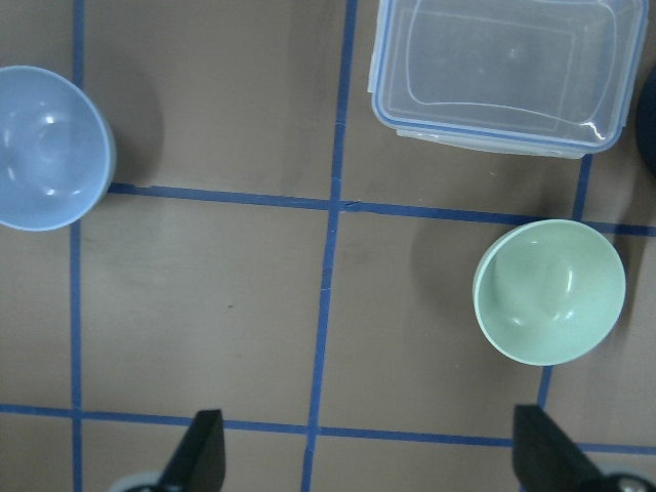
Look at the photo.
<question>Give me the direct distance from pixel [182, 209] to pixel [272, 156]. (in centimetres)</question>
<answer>Around 9.1 centimetres</answer>
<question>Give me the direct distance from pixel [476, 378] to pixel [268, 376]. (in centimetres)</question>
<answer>Around 20.0 centimetres</answer>
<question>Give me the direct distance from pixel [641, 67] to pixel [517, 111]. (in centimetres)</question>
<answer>Around 12.2 centimetres</answer>
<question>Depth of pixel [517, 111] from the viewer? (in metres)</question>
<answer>Around 0.388 metres</answer>
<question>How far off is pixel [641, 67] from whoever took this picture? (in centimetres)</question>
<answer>Around 40.3 centimetres</answer>
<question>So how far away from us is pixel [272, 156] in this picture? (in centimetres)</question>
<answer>Around 40.7 centimetres</answer>
